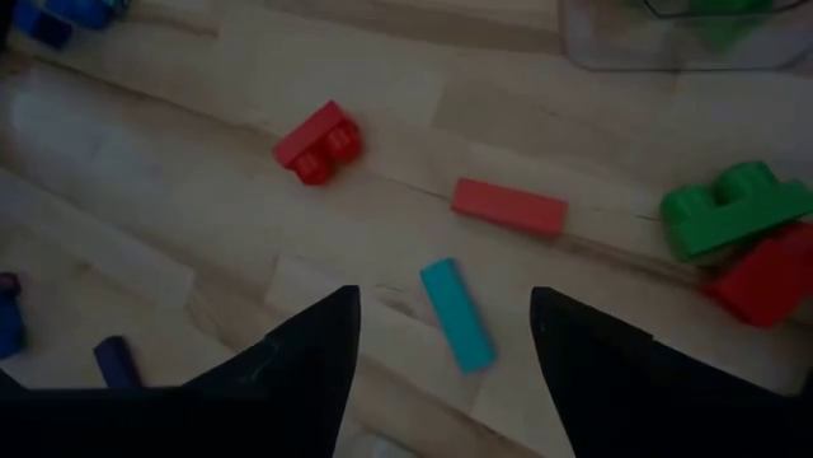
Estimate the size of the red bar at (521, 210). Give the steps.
True span ≈ 7.6 cm
Opposite edges: (453, 194), (563, 220)
Span in the image = sqrt((563 - 453)^2 + (220 - 194)^2) = 113 px
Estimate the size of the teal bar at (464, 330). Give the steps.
True span ≈ 7.6 cm
Opposite edges: (435, 264), (481, 367)
Span in the image = sqrt((481 - 435)^2 + (367 - 264)^2) = 113 px
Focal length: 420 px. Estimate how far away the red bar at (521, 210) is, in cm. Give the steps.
Depth = focal length * true span / span in the image = 420 * 7.6 / 113 = 28.2 cm
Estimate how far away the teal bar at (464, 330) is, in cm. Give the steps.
Depth = focal length * true span / span in the image = 420 * 7.6 / 113 = 28.2 cm
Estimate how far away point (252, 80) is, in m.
0.38
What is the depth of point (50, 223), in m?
0.45
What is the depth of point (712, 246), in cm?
22.6
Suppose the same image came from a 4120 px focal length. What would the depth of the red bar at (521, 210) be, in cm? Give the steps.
Depth = focal length * true span / span in the image = 4120 * 7.6 / 113 = 277.1 cm
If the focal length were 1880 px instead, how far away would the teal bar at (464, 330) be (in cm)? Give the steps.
Depth = focal length * true span / span in the image = 1880 * 7.6 / 113 = 126.4 cm
